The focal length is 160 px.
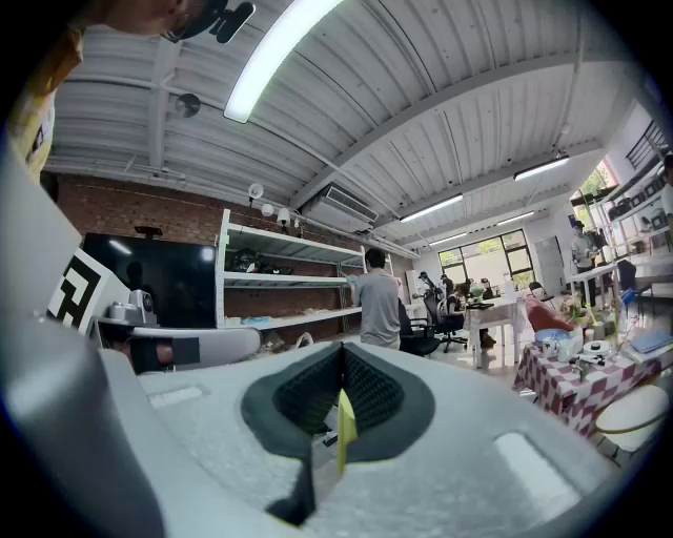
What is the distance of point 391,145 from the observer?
5.819ft

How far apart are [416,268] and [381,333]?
18.679ft

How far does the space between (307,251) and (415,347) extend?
1.92 meters

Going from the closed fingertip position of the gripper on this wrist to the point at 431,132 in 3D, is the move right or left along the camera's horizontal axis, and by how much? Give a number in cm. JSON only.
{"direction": "right", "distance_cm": 121.0}

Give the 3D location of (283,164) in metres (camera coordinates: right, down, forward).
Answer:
(-0.751, -1.365, 1.886)

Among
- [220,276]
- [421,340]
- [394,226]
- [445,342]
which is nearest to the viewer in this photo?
[220,276]

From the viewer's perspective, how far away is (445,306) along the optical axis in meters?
2.64

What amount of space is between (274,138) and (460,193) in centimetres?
295.3

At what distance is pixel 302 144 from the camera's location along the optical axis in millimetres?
1410

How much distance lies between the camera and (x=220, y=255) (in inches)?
45.24

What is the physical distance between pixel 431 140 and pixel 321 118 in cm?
148.0

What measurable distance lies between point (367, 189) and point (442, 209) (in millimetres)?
2474

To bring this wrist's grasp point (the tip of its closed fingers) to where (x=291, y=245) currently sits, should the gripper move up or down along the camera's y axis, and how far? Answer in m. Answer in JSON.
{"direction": "up", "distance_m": 0.289}

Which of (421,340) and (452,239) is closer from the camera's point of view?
(421,340)

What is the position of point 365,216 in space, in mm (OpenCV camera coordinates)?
(505, -920, 2945)

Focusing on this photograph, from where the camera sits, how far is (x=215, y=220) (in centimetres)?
168.8

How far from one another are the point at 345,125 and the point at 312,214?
1460 millimetres

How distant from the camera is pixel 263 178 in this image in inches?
80.30

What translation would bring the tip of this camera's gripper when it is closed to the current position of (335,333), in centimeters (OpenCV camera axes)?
(-4.5, 116.9, 259.8)

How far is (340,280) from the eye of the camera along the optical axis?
2115 mm

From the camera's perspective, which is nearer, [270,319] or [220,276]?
[220,276]

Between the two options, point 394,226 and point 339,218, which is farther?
point 394,226

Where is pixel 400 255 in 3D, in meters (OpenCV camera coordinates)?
(2.312, -0.350, 5.792)

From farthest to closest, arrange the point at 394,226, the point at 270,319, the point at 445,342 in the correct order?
the point at 394,226 → the point at 445,342 → the point at 270,319

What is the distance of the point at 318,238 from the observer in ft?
9.70

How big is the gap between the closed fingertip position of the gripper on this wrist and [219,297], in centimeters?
136.0

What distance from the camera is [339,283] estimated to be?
7.488ft
